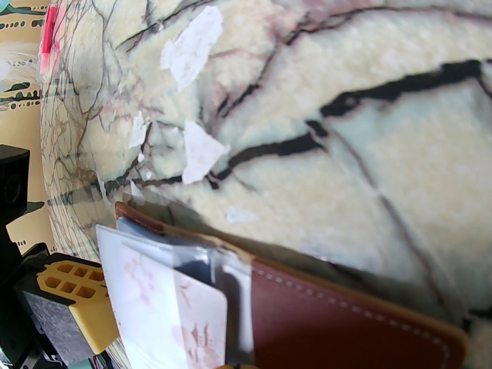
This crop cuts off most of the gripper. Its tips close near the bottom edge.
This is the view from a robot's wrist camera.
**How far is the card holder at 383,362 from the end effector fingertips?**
0.052 m

